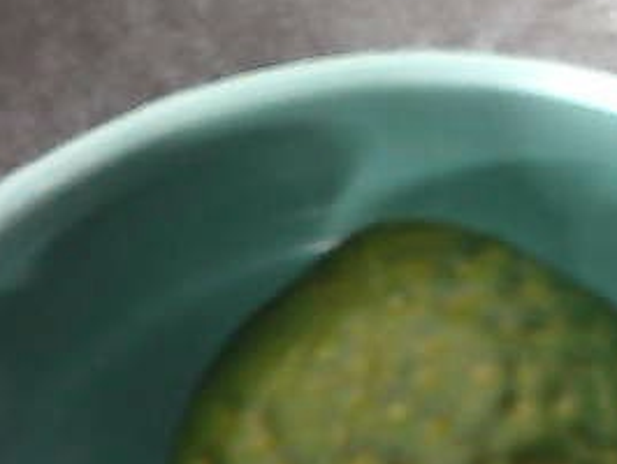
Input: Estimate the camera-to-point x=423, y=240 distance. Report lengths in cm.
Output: It's about 8.2 cm away.
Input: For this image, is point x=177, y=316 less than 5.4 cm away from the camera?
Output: No.
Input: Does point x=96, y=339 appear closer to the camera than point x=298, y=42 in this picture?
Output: Yes.
